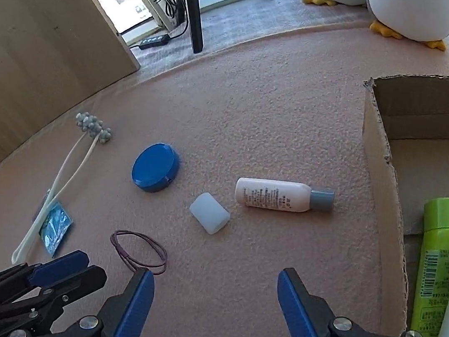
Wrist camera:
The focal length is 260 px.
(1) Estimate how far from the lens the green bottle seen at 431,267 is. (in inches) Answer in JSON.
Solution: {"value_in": 4.2}
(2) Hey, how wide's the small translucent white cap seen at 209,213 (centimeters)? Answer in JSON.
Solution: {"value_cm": 2.1}
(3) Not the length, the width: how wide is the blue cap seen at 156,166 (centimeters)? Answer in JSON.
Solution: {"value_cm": 4.9}
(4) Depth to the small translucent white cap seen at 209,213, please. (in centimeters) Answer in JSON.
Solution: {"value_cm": 19.9}
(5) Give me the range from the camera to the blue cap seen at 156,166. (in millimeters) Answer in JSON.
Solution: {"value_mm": 239}
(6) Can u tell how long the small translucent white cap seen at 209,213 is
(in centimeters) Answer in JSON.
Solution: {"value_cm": 3.2}
